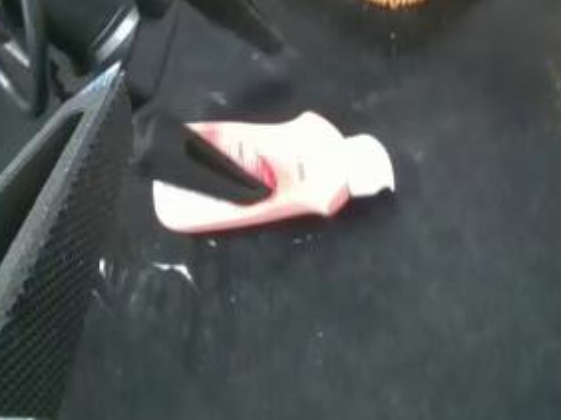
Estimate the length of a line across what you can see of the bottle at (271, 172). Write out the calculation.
Actual span: about 4.7 cm
Edge pixels: (267, 126), (277, 219)
Span in the image = sqrt((277 - 267)^2 + (219 - 126)^2) = 94 px
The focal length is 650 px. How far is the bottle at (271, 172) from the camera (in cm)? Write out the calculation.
Distance from the camera = focal length * actual span / span in the image = 650 * 4.7 / 94 = 32.5 cm
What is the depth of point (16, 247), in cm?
8.9
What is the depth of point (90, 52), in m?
0.259
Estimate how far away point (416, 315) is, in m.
0.286
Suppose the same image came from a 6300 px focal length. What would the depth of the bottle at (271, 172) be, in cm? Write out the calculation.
Distance from the camera = focal length * actual span / span in the image = 6300 * 4.7 / 94 = 315.0 cm
